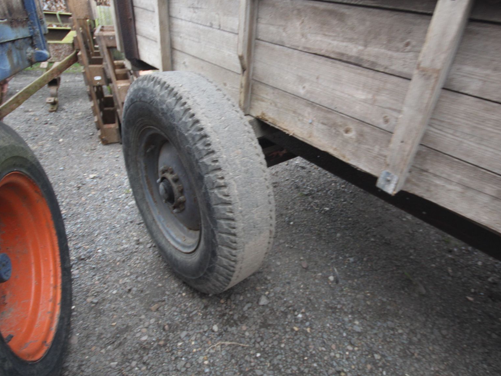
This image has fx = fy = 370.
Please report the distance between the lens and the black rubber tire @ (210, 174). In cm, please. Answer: 105.4
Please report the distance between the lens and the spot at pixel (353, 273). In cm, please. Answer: 154.8
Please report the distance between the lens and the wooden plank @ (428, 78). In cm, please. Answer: 79.8
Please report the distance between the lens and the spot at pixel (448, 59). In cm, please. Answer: 77.4
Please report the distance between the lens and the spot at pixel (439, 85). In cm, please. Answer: 80.1
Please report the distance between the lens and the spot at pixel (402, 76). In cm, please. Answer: 87.4
